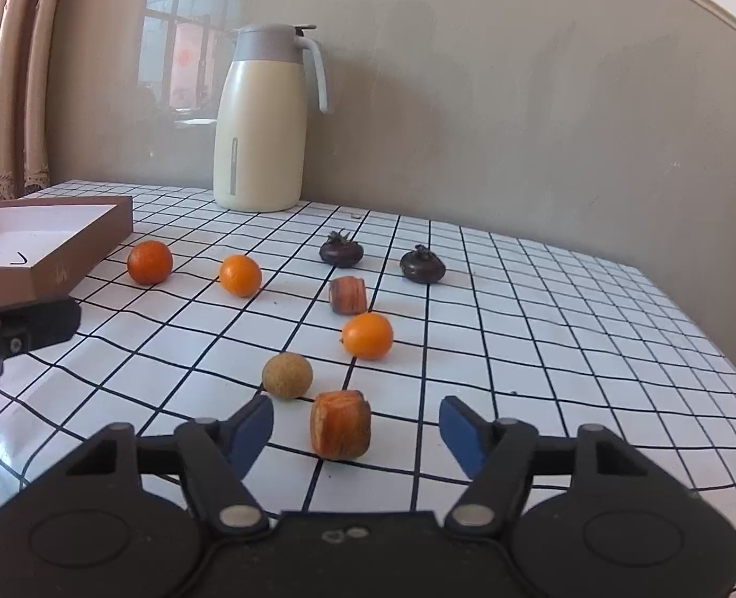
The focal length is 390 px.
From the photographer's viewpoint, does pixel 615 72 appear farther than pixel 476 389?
Yes

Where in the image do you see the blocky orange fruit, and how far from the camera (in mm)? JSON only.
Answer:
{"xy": [340, 431], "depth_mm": 167}

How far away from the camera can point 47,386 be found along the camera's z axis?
0.182 meters

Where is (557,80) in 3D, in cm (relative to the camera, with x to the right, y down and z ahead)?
(29.8, -34.4, 50.0)

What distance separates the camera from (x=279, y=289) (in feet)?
1.108

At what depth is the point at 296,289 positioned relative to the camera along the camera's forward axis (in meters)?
0.342

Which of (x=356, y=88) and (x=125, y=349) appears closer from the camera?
(x=125, y=349)

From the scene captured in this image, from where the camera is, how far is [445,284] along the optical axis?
39.3 cm

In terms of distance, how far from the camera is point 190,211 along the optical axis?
51.6cm

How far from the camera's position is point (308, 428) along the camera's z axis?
7.84 inches

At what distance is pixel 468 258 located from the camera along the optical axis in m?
0.477

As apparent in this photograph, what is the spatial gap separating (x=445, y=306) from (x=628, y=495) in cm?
29.9

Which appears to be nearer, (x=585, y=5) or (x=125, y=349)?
(x=125, y=349)

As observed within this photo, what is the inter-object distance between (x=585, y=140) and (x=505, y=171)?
15.1 centimetres

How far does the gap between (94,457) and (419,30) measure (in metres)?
0.643

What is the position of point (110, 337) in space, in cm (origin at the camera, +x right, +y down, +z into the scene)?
(-18.3, 2.7, 23.9)

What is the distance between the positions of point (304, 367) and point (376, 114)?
1.593 ft

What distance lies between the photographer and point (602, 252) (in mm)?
597
